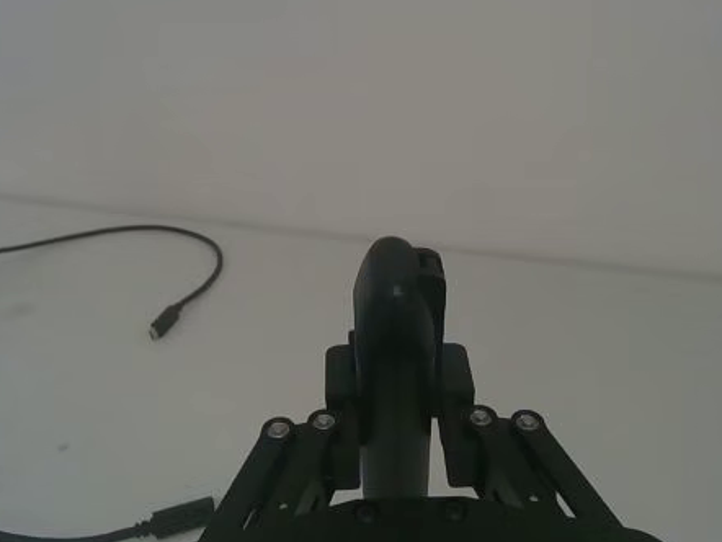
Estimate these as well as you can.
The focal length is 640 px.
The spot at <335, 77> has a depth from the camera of 565 mm.
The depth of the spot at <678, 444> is 380 mm.
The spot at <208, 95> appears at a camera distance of 598 mm.
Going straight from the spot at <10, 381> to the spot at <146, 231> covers 224 mm.
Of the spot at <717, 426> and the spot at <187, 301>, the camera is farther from the spot at <187, 301>.
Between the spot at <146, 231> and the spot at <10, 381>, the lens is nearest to the spot at <10, 381>.
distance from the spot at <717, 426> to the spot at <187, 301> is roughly 378 mm
